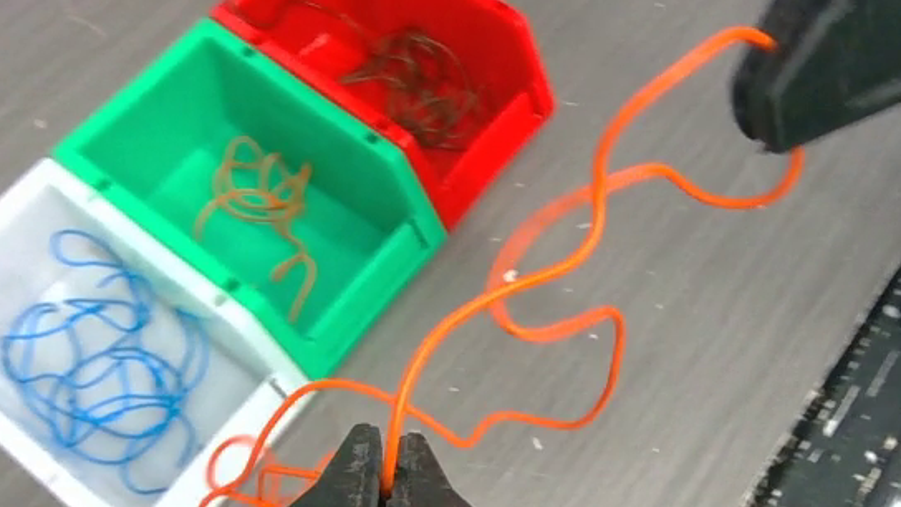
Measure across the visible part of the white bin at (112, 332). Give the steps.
Physical span ≈ 11.9 cm
Edges: (8, 450), (179, 258)
Apparent span = √((179 - 8)² + (450 - 258)²) = 257 px
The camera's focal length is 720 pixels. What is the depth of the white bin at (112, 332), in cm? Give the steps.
Depth = focal length × physical span / apparent span = 720 × 11.9 / 257 = 33.3 cm
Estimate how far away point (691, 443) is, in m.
0.427
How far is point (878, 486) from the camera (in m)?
0.425
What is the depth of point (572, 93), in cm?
50.1
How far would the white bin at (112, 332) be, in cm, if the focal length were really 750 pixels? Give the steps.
Depth = focal length × physical span / apparent span = 750 × 11.9 / 257 = 34.7 cm
